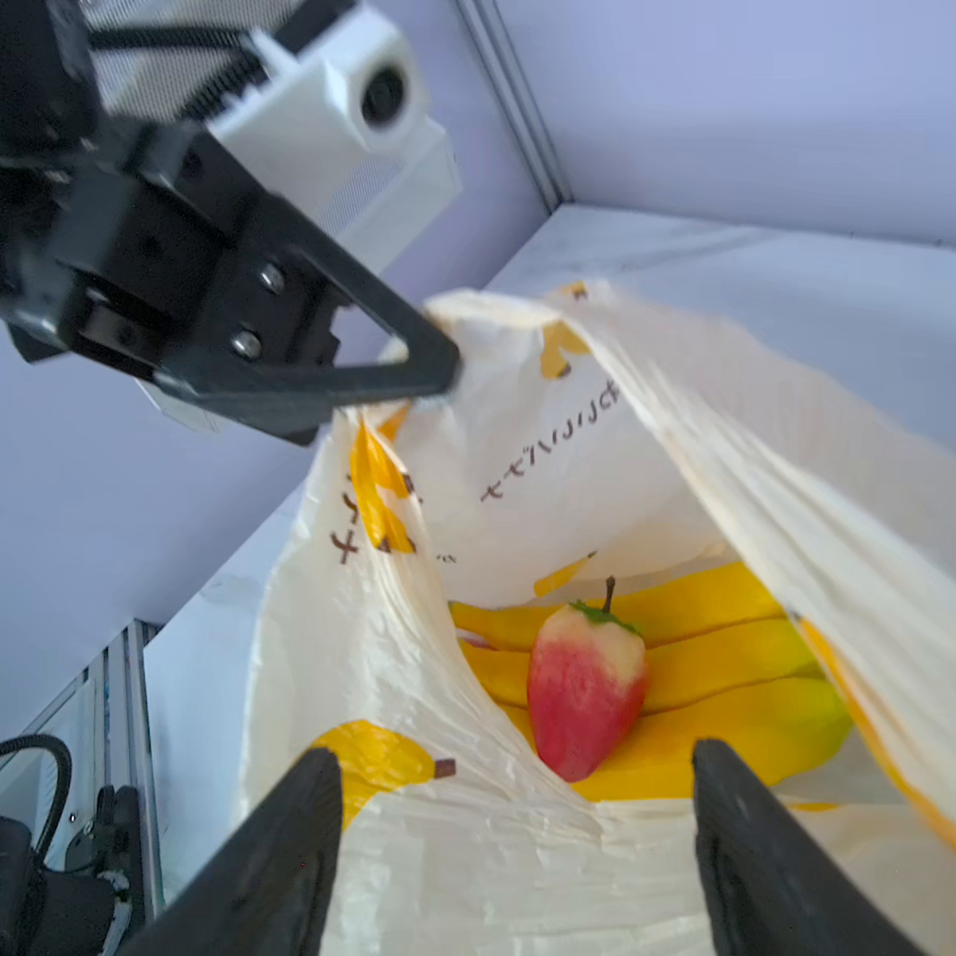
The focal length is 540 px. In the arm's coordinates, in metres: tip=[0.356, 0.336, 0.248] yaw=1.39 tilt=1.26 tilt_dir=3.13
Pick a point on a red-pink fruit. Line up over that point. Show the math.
Red-pink fruit: at (589, 679)
Where the gripper would land: (737, 906)
Gap right in the image: about -0.034 m
Gap up in the image: about 0.077 m
Image right, in the arm's axes = (cos(yaw), sin(yaw)) = (cos(1.39), sin(1.39)) = (0.180, 0.984)
Image up, in the arm's axes = (-sin(yaw), cos(yaw)) = (-0.984, 0.180)
Move = gap right * image right + gap up * image up = -0.034 * (0.180, 0.984) + 0.077 * (-0.984, 0.180) = (-0.082, -0.020) m
Target = tip + move = (0.356, 0.336) + (-0.082, -0.020) = (0.274, 0.316) m
Length of the move = sqrt((-0.082)^2 + (-0.020)^2) = 0.084 m
Lined up before moving (within 0.02 m)? 0.084 >= 0.02, so no
